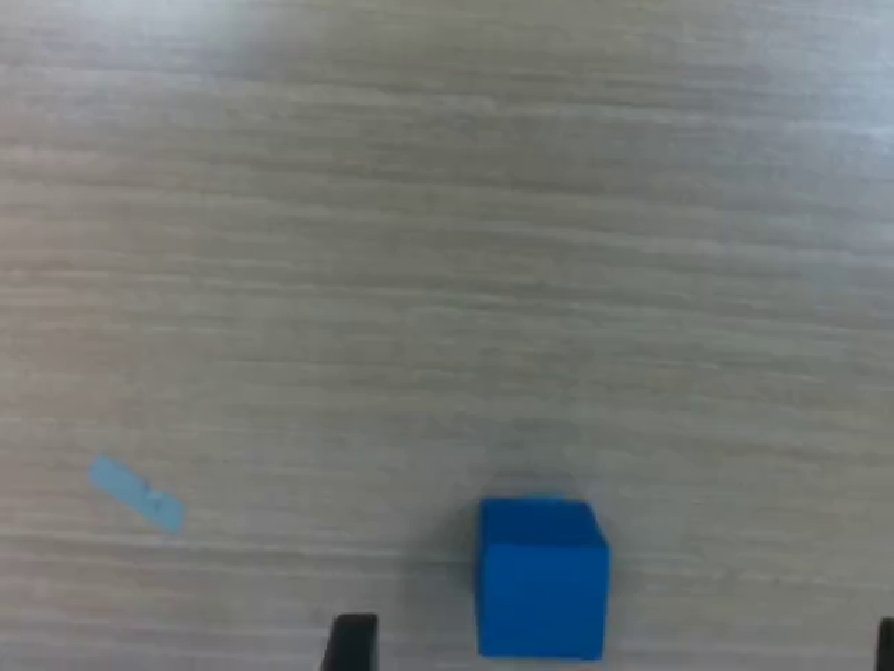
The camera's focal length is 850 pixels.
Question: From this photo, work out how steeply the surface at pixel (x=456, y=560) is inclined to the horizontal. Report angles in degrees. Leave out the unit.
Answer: 0

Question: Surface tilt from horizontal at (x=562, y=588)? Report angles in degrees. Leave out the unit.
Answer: 2

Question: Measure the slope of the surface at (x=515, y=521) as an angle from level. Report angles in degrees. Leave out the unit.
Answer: 88

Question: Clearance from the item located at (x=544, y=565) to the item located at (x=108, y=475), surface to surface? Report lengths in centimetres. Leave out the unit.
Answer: 6.7

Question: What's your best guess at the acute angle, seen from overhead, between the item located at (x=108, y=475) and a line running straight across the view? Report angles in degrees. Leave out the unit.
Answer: 36

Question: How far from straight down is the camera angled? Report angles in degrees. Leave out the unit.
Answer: 11

